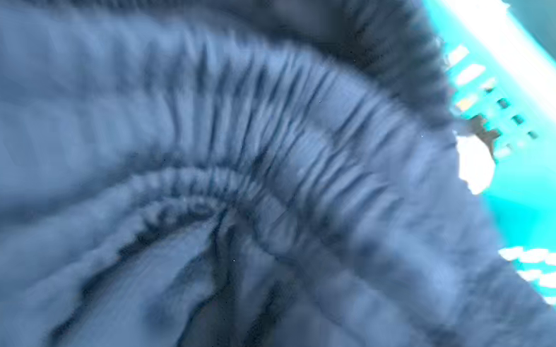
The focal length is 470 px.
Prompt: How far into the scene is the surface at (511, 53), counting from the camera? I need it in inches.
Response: 7.5

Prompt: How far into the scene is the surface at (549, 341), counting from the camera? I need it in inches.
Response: 4.7

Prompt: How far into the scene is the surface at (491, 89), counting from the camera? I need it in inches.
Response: 8.0

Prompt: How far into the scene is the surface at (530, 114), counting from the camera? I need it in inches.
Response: 7.9

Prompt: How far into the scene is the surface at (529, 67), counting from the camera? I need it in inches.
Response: 7.6

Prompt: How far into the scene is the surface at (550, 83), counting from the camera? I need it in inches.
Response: 7.7

